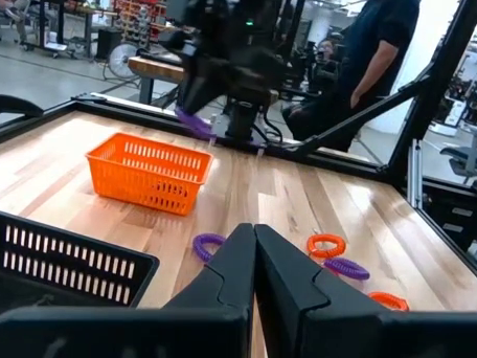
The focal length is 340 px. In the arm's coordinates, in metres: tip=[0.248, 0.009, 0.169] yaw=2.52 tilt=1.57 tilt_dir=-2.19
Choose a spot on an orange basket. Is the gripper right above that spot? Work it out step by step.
Orange basket: at (149, 173)
Where the gripper would land: below the image
Gap right in the image ~ -0.091 m
Gap up in the image ~ 0.300 m
Image right, in the arm's axes = (cos(yaw), sin(yaw)) = (cos(2.52), sin(2.52)) = (-0.813, 0.582)
Image up, in the arm's axes = (-sin(yaw), cos(yaw)) = (-0.582, -0.813)
Move = gap right * image right + gap up * image up = -0.091 * (-0.813, 0.582) + 0.300 * (-0.582, -0.813) = (-0.101, -0.297) m
New position = tip + move = (0.248, 0.009) + (-0.101, -0.297) = (0.147, -0.288) m
Distance to move = sqrt((-0.101)**2 + (-0.297)**2) = 0.314 m
Lined up (within 0.02 m)? 0.314 >= 0.02, so no
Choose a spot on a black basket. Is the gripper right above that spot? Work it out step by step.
Black basket: at (5, 264)
Where the gripper would land: below the image
Gap right in the image ~ -0.177 m
Gap up in the image ~ 0.154 m
Image right, in the arm's axes = (cos(yaw), sin(yaw)) = (cos(2.52), sin(2.52)) = (-0.813, 0.582)
Image up, in the arm's axes = (-sin(yaw), cos(yaw)) = (-0.582, -0.813)
Move = gap right * image right + gap up * image up = -0.177 * (-0.813, 0.582) + 0.154 * (-0.582, -0.813) = (0.054, -0.228) m
New position = tip + move = (0.248, 0.009) + (0.054, -0.228) = (0.302, -0.219) m
Distance to move = sqrt(0.054**2 + (-0.228)**2) = 0.234 m
Lined up (within 0.02 m)? 0.234 >= 0.02, so no
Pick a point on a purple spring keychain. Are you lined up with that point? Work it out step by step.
Purple spring keychain: at (340, 264)
Where the gripper would land: below the image
Gap right in the image ~ 0.156 m
Gap up in the image ~ 0.251 m
Image right, in the arm's axes = (cos(yaw), sin(yaw)) = (cos(2.52), sin(2.52)) = (-0.813, 0.582)
Image up, in the arm's axes = (-sin(yaw), cos(yaw)) = (-0.582, -0.813)
Move = gap right * image right + gap up * image up = 0.156 * (-0.813, 0.582) + 0.251 * (-0.582, -0.813) = (-0.273, -0.113) m
New position = tip + move = (0.248, 0.009) + (-0.273, -0.113) = (-0.025, -0.104) m
Distance to move = sqrt((-0.273)**2 + (-0.113)**2) = 0.295 m
Lined up (within 0.02 m)? 0.295 >= 0.02, so no
